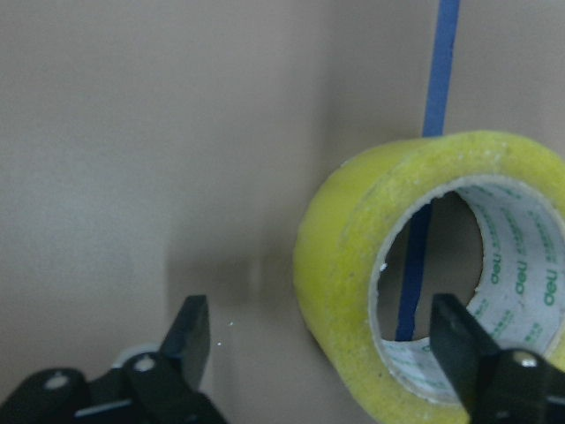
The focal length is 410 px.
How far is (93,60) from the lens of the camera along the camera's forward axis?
153 mm

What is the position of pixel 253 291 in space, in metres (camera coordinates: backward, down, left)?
(-0.175, 0.034, 0.015)

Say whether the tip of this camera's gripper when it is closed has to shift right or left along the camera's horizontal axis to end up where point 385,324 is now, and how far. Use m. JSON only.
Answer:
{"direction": "right", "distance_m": 0.032}

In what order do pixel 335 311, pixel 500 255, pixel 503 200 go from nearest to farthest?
1. pixel 335 311
2. pixel 503 200
3. pixel 500 255

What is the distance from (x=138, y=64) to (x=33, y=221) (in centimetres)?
7.1

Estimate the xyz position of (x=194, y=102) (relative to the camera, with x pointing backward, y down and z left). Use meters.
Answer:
(-0.162, -0.042, 0.037)

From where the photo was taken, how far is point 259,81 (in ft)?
0.545

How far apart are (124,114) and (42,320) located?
85 mm

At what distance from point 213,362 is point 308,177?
88 mm

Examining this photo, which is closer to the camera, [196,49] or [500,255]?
[196,49]

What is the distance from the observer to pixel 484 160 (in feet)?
0.448

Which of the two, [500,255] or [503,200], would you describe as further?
[500,255]

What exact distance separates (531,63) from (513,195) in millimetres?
81

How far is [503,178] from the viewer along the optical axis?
0.457ft

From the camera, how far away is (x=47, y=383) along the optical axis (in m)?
0.094

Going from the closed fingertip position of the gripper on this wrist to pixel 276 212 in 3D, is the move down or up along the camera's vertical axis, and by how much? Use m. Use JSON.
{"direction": "up", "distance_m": 0.038}

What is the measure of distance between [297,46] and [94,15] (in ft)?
0.253

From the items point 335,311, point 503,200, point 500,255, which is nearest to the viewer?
point 335,311

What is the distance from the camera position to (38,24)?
0.488 feet

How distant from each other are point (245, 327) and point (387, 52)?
131 mm

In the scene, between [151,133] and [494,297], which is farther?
[494,297]

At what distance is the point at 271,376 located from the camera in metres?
0.180

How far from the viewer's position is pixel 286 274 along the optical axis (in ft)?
0.580

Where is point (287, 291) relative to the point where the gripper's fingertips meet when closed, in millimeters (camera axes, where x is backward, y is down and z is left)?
(-18, -4, 13)

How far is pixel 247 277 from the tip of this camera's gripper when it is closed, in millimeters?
34

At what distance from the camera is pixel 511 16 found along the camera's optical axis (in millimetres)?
186

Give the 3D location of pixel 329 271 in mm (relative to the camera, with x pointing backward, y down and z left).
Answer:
(-132, 20, -13)
